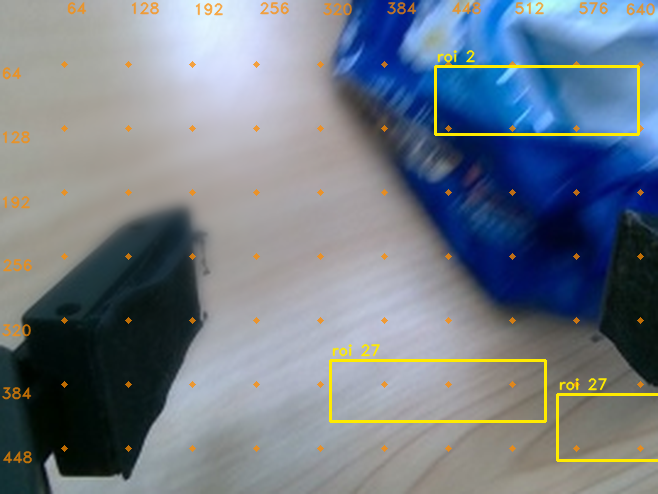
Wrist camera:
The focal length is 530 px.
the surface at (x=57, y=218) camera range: 163 millimetres.
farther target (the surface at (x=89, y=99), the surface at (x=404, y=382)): The surface at (x=89, y=99).
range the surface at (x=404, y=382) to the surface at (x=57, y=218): 114 millimetres.
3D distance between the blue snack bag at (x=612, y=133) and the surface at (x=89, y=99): 175 millimetres.
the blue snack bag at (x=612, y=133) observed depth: 146 millimetres.
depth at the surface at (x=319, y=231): 171 millimetres.
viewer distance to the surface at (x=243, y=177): 180 millimetres.
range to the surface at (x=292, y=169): 184 millimetres.
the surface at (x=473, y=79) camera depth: 165 millimetres.
